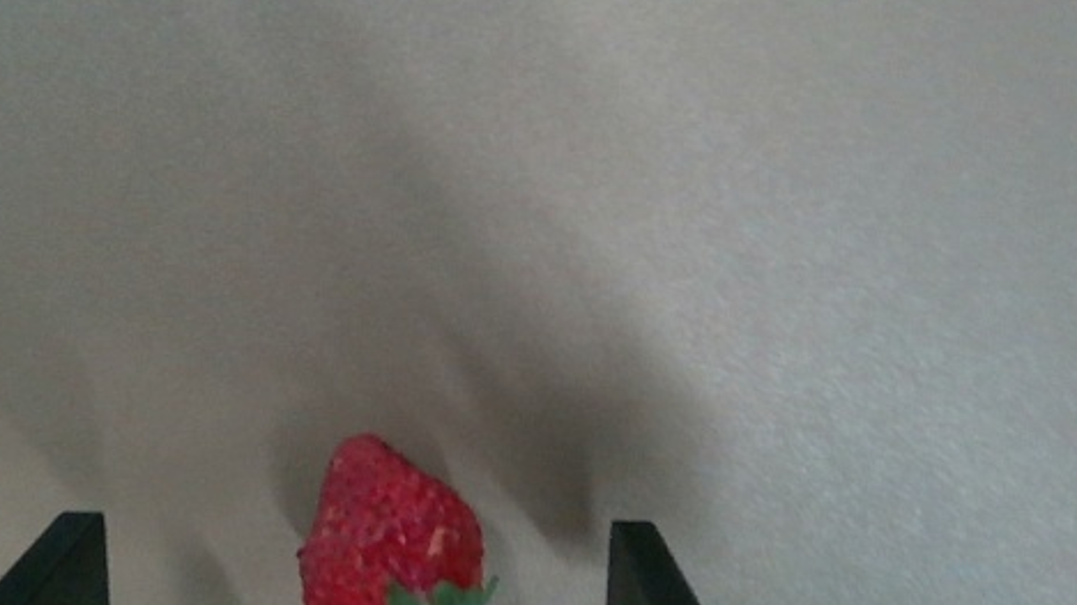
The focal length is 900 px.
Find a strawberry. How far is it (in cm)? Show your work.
Position in the image: (390, 557)
Opposite edges: (301, 574), (473, 513)
Apparent span = √((473 − 301)² + (574 − 513)²) = 182 px
Actual span ≈ 3.0 cm
Distance from the camera = focal length × actual span / apparent span = 900 × 3.0 / 182 = 14.8 cm
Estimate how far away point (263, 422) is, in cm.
16.5
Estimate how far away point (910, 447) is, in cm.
14.9
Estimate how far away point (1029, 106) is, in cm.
14.2
